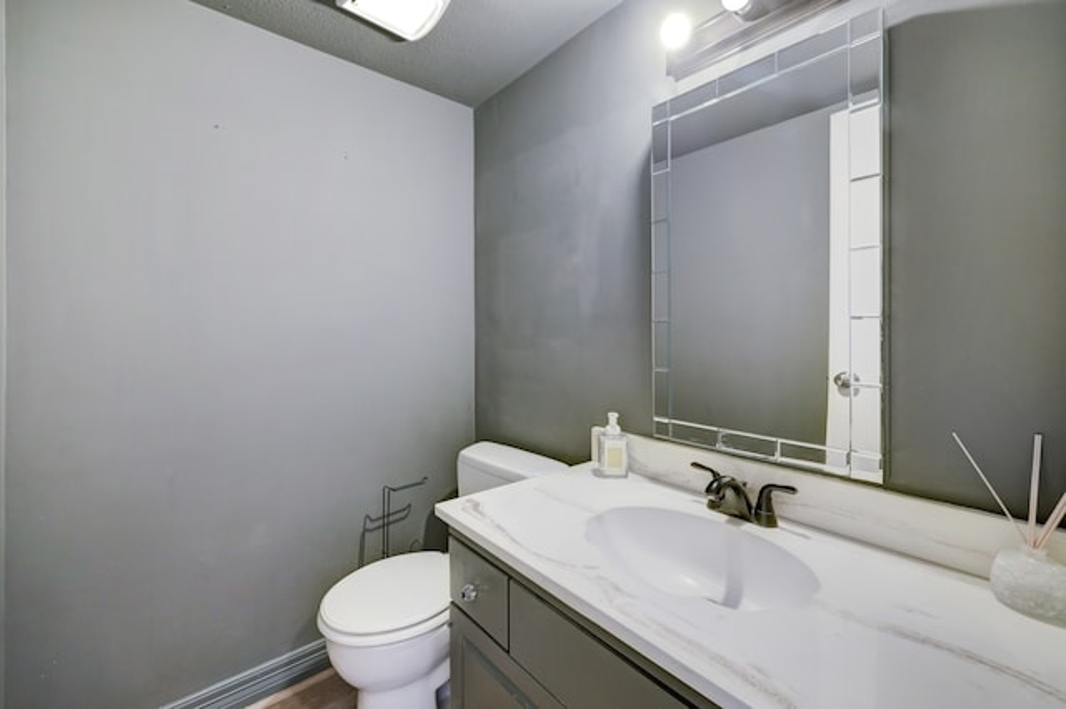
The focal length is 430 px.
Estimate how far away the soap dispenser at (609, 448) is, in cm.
124.2
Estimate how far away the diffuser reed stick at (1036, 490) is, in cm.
67.5
